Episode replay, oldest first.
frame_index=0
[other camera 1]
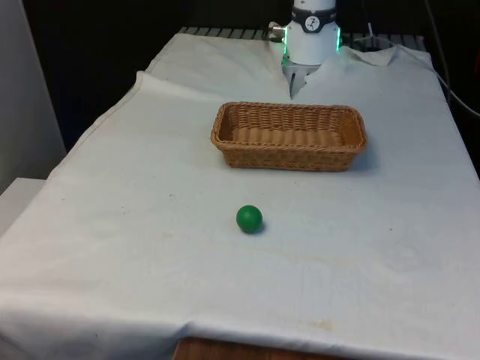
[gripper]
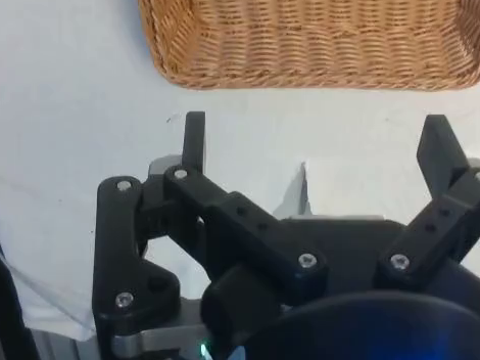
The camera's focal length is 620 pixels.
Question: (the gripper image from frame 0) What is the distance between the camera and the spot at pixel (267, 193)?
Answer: approx. 28.7 inches

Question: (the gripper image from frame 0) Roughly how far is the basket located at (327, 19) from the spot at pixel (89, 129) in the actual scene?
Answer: approx. 11.0 inches

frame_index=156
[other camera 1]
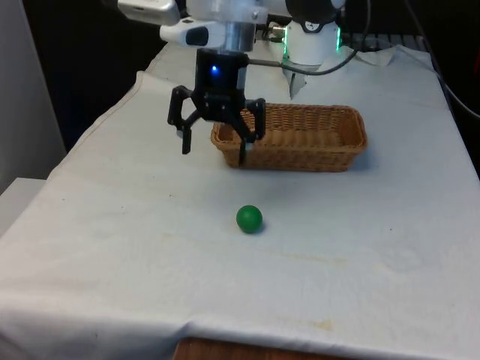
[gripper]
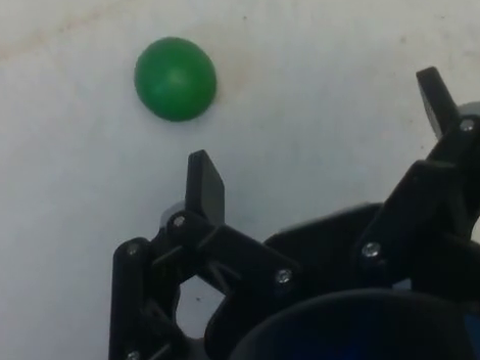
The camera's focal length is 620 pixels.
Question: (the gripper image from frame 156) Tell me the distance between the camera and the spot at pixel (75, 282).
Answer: approx. 16.2 inches

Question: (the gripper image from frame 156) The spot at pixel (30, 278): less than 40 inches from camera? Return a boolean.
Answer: true

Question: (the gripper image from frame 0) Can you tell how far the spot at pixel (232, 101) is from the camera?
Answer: approx. 25.2 inches

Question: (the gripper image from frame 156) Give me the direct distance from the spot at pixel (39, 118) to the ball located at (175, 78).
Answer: approx. 4.0 inches

